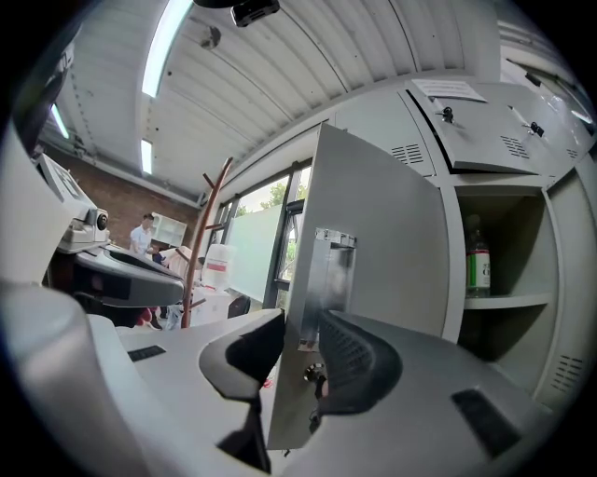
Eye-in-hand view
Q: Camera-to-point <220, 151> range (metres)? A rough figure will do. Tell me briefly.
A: It's about 2.0 m away.
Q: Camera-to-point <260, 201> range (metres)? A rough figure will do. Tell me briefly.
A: It's about 2.2 m away.
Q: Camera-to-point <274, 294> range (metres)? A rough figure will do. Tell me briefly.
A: It's about 1.5 m away.
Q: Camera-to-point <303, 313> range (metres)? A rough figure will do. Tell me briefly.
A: It's about 0.1 m away.
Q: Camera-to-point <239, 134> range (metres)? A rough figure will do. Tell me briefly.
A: It's about 1.7 m away.
